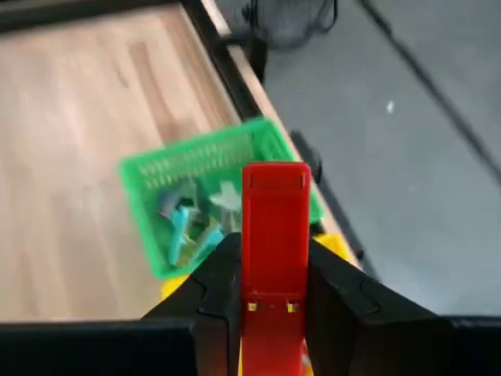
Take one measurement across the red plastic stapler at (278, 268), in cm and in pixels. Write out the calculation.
True size: about 1.6 cm
Edges: (241, 268), (307, 269)
Size in pixels = sqrt((307 - 241)^2 + (269 - 268)^2) = 66 px
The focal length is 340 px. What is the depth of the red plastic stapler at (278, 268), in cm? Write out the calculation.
Distance from the camera = focal length * true size / size in pixels = 340 * 1.6 / 66 = 8.2 cm
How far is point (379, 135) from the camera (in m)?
1.516
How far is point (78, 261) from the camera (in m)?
0.316
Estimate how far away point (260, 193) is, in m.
0.078
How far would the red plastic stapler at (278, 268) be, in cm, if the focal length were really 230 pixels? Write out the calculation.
Distance from the camera = focal length * true size / size in pixels = 230 * 1.6 / 66 = 5.6 cm
